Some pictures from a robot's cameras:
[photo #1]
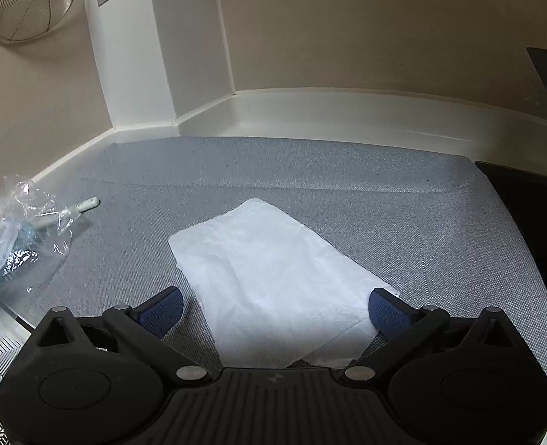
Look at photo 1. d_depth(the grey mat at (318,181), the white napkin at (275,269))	7.8 cm.
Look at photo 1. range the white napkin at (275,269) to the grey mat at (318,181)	11.1 cm.
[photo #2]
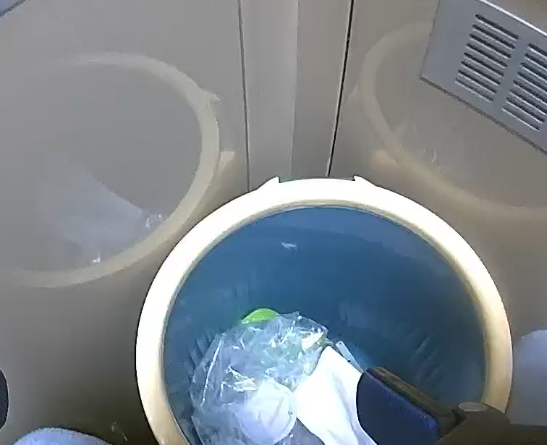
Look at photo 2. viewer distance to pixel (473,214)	43.9 cm.
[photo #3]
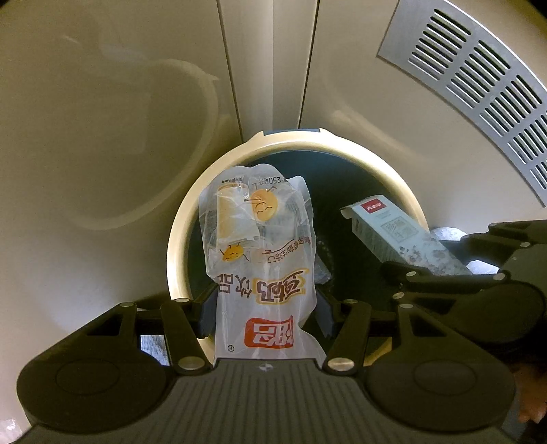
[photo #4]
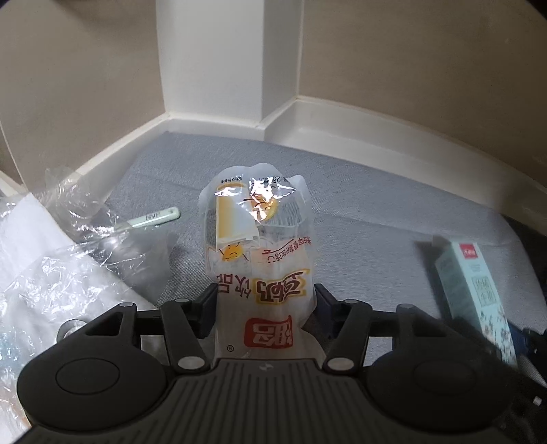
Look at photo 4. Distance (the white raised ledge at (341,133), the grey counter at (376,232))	23.4 cm.
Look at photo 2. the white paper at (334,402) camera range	53.4 cm.
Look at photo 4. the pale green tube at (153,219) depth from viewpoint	22.3 cm.
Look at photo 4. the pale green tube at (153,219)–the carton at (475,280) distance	28.4 cm.
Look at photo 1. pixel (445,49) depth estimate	28.4 cm.
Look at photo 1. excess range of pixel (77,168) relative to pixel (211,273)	16.0 cm.
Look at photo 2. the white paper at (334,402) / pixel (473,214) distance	23.8 cm.
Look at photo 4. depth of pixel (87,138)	21.5 cm.
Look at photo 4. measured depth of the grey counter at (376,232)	23.3 cm.
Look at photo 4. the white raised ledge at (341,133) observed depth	39.9 cm.
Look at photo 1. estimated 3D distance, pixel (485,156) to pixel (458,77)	12.0 cm.
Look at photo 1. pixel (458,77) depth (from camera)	29.9 cm.
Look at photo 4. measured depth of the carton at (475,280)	14.6 cm.
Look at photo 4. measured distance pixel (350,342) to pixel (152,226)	20.8 cm.
